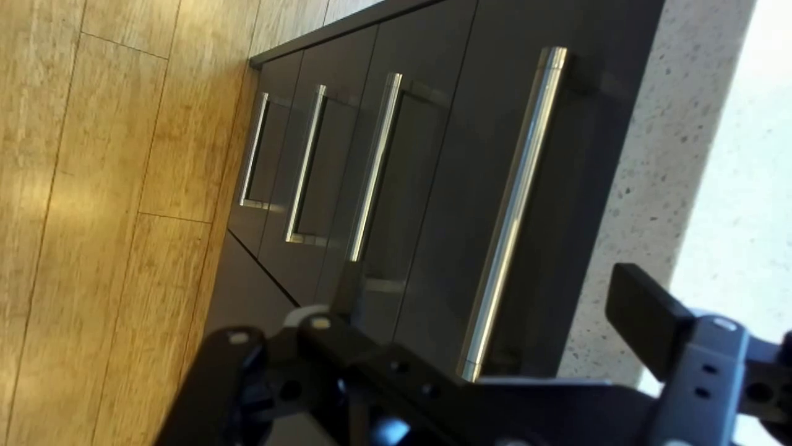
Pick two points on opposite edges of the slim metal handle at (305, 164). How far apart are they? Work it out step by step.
Actual size ≈ 17.1 cm
Endpoints: (294, 242), (318, 85)
Apparent size = √((318 − 294)² + (242 − 85)²) = 159 px
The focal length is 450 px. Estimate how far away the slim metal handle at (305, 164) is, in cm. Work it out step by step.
Distance from the camera = focal length × actual size / apparent size = 450 × 17.1 / 159 = 48.4 cm
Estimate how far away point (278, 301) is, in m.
0.564
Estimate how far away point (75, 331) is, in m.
0.856
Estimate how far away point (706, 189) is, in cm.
17.4
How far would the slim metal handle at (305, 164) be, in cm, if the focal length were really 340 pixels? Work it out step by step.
Distance from the camera = focal length × actual size / apparent size = 340 × 17.1 / 159 = 36.6 cm
